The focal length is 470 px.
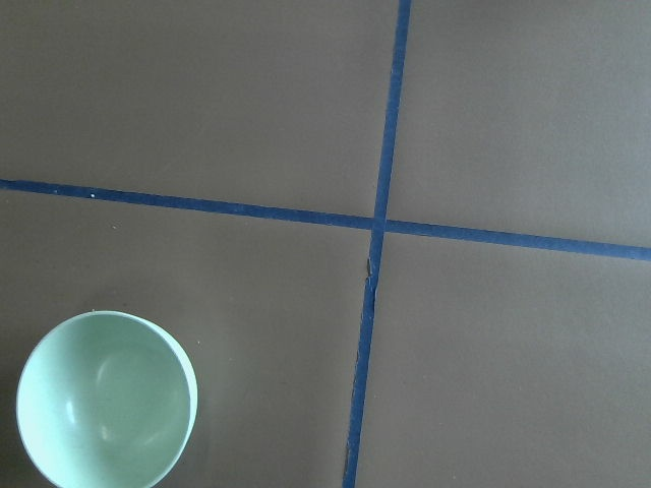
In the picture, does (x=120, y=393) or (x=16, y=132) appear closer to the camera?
(x=120, y=393)

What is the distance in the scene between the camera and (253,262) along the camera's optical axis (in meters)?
0.399

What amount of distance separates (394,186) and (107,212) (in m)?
0.251

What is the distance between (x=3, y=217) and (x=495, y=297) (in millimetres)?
434

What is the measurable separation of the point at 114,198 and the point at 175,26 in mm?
163

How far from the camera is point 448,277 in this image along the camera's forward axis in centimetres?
38.4

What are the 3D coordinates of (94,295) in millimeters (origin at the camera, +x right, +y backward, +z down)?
(-203, -410, 46)

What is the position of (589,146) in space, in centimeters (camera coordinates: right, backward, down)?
(21.4, -38.2, -7.8)

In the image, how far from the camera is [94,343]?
14.77 inches

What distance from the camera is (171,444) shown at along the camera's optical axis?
1.209 ft

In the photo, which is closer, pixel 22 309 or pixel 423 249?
pixel 423 249

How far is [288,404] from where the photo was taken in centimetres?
38.7

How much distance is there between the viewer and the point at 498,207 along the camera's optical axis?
1.262 feet

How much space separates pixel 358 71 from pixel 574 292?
254mm

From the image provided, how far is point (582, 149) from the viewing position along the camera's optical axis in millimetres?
382

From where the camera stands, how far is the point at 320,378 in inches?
15.22

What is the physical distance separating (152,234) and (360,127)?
0.663 ft

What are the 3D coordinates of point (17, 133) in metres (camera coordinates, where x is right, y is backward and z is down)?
(-0.281, -0.427, -0.099)

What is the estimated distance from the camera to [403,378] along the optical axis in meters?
0.381

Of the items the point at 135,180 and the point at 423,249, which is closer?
the point at 423,249

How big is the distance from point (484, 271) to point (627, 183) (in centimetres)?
13.4
